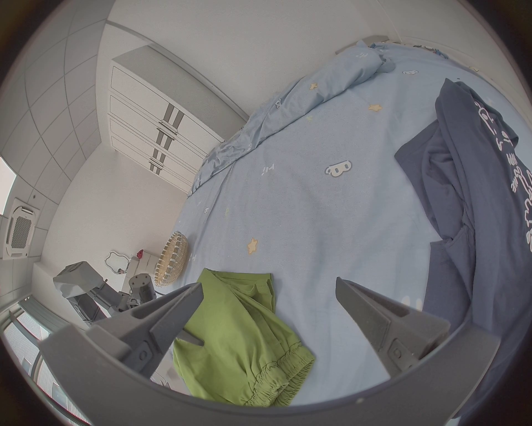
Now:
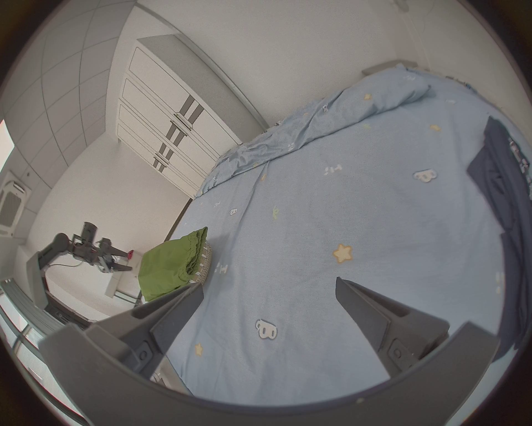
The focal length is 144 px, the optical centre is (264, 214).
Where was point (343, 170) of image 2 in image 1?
[274, 170]
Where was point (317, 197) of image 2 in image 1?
[251, 197]
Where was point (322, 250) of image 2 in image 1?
[242, 242]
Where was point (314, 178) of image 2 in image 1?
[255, 178]
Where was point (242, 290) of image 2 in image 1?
[200, 273]
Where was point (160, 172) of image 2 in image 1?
[158, 175]
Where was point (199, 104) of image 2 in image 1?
[179, 110]
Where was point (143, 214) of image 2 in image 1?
[147, 216]
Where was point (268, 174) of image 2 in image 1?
[231, 174]
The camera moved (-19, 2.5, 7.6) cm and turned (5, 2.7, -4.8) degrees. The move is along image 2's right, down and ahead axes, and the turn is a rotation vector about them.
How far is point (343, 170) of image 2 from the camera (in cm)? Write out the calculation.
Match in image 1: (274, 170)
Lens distortion: too large to triangulate
Estimated depth ≈ 34.0 cm
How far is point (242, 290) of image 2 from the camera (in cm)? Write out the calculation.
Match in image 1: (200, 273)
Lens distortion: too large to triangulate
Estimated depth ≈ 31.8 cm
